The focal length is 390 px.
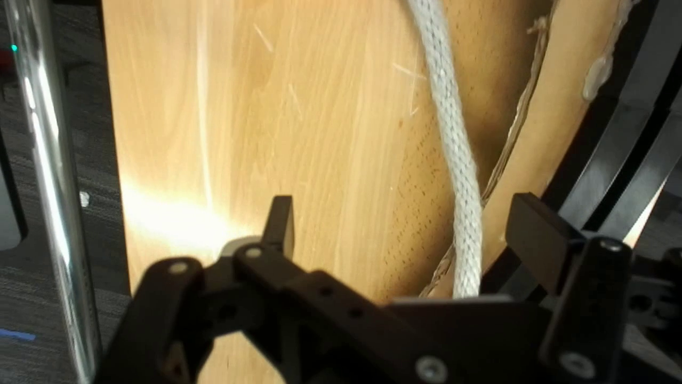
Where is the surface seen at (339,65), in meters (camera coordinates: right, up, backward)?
(-0.001, 0.091, -0.282)

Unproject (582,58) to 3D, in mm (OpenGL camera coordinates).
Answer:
(137, 76, -223)

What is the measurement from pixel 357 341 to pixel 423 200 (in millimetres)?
261

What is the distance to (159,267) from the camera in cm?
10.4

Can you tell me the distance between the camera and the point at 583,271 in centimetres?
9.7

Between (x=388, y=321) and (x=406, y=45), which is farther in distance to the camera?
(x=406, y=45)

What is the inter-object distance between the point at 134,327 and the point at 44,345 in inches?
61.76

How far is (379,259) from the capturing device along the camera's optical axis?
339 mm

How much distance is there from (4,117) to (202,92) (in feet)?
3.416

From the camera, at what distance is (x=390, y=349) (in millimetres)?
70

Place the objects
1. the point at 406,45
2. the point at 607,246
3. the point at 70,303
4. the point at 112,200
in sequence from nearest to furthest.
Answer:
the point at 607,246, the point at 406,45, the point at 70,303, the point at 112,200

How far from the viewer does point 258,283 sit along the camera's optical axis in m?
0.102

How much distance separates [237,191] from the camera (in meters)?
0.308

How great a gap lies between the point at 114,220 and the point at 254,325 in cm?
119.0

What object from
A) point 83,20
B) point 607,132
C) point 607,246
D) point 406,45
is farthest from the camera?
point 83,20

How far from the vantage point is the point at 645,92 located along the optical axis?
8.71 inches

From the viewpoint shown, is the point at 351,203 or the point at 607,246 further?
the point at 351,203

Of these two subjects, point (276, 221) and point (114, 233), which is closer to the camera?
point (276, 221)

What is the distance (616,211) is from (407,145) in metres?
0.149

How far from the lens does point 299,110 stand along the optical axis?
0.955ft

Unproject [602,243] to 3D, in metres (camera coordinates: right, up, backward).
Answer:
(0.078, -0.015, -0.116)

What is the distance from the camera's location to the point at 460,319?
8.8 cm

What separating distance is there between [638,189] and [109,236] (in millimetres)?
1246
